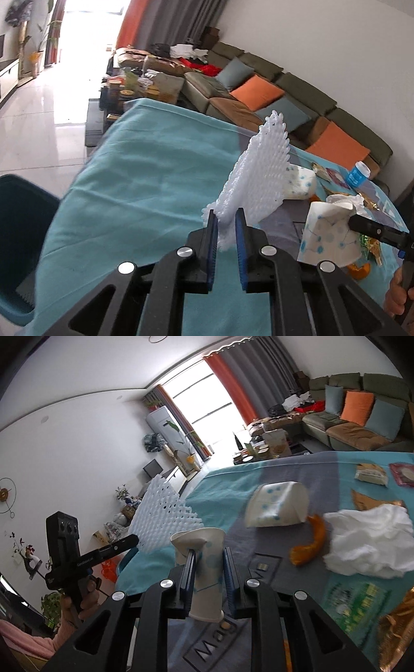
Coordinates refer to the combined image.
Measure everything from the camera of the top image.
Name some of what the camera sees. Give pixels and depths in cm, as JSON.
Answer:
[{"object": "bench", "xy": [129, 184], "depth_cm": 20.3}]

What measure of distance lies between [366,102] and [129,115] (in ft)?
6.382

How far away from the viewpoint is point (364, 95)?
1.243 meters

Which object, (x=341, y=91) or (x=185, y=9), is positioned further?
(x=185, y=9)

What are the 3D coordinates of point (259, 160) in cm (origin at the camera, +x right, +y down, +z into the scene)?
(4.0, -0.6, 14.0)

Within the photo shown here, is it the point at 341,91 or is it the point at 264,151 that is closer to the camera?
the point at 264,151

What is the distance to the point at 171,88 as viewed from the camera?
3.386ft

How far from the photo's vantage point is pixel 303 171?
0.994 ft

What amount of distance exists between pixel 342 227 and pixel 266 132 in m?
0.136

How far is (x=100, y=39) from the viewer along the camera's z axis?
2.550 meters

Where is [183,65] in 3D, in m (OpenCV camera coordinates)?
(-0.334, -1.314, 2.209)

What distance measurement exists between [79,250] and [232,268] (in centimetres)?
14.4

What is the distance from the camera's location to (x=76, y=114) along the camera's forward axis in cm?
146.5

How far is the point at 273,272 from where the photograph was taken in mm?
61

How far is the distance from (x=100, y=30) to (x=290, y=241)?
4038 mm

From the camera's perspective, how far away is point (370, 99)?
1200 millimetres

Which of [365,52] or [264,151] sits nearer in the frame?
[264,151]

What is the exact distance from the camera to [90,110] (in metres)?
0.866
